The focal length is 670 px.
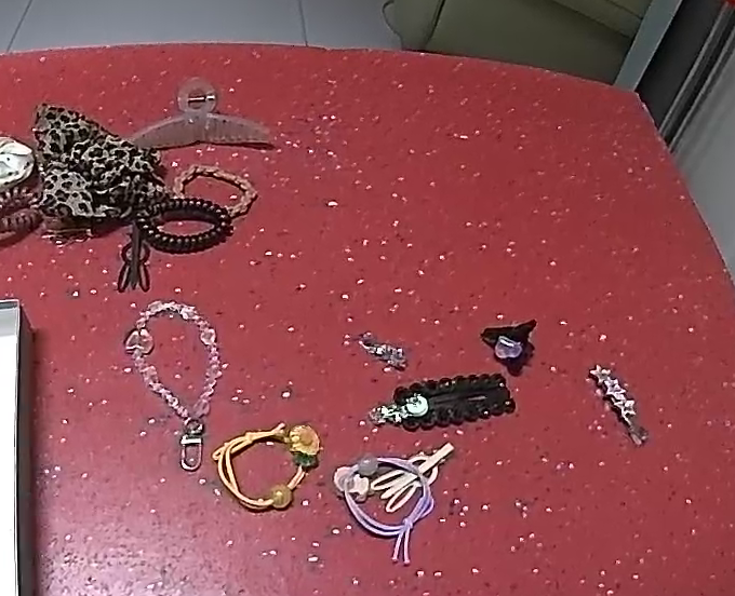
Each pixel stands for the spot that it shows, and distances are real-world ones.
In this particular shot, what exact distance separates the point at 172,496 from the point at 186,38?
146.7 cm

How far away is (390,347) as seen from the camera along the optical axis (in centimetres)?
43.0

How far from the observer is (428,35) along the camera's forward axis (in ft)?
4.351

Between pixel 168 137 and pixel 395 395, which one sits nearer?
pixel 395 395

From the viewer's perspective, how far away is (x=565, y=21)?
118.9 centimetres

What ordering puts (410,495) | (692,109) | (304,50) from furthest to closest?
(692,109) > (304,50) > (410,495)

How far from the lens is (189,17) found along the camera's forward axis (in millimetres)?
1610

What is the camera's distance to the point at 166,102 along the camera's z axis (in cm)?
54.0

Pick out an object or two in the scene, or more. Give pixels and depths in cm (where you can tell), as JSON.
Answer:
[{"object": "white tray", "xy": [15, 552], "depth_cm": 27.8}, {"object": "orange band", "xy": [266, 468]}, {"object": "beaded bracelet", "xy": [177, 368]}]

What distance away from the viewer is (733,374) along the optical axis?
49.4cm

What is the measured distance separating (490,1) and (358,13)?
63.9 cm

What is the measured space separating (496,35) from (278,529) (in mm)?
1175

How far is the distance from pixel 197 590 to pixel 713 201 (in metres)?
1.152

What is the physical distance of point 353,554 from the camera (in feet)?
1.145

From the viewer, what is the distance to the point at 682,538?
1.314ft

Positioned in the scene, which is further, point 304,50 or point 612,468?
point 304,50

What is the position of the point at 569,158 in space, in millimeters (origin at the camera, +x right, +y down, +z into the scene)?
(191, -133, 597)

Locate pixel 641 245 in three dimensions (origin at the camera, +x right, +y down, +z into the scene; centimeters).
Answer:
(24.2, -5.3, 55.1)
